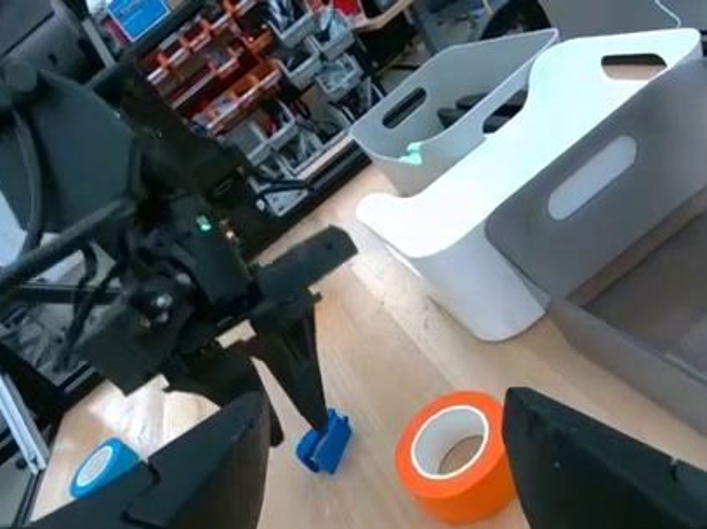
**Question:** Looking at the image, how far left or right of the fingertips is the orange tape?
**Answer:** Right 1.9in.

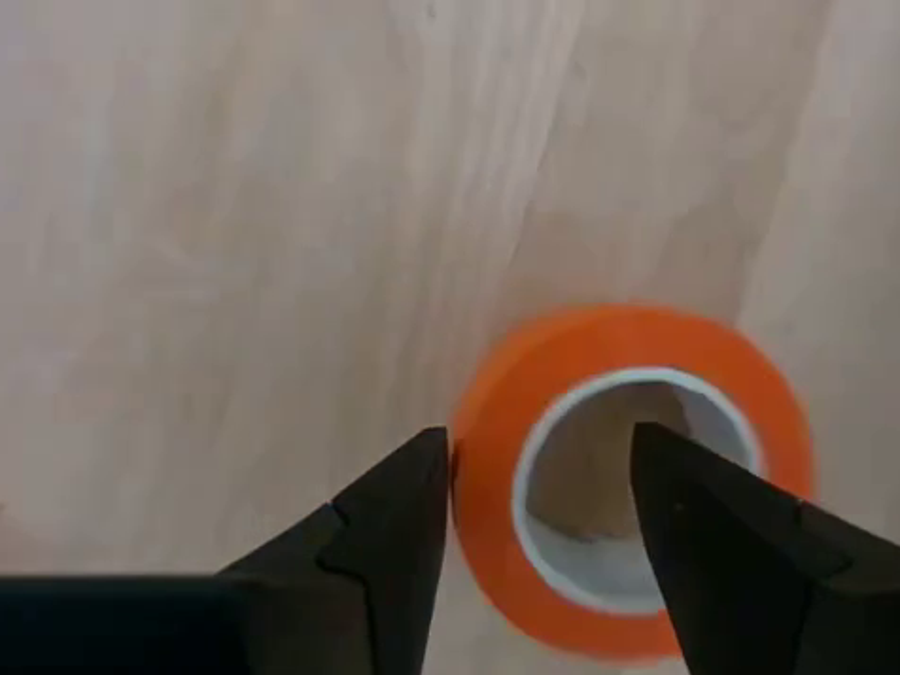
**Question:** Looking at the image, how far left or right of the fingertips is the orange tape roll?
**Answer:** Right 0.2in.

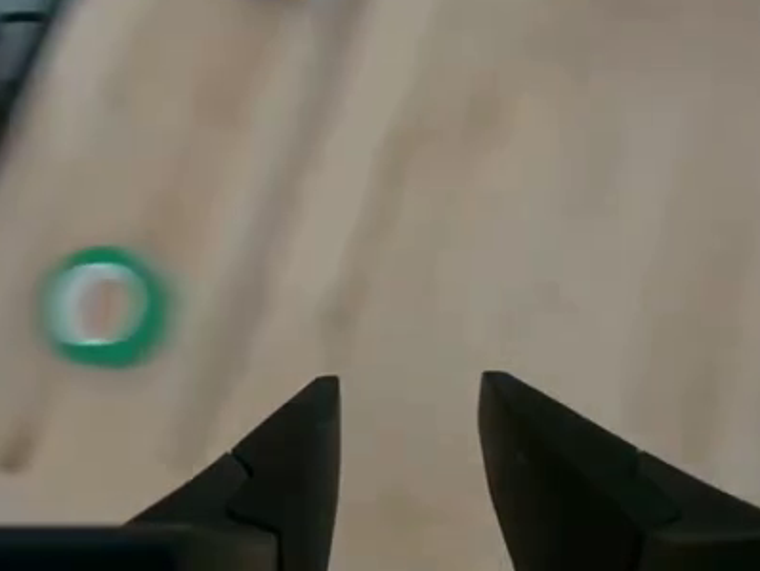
**Question:** Looking at the image, how far left or right of the fingertips is the green tape roll?
**Answer:** Left 5.0in.

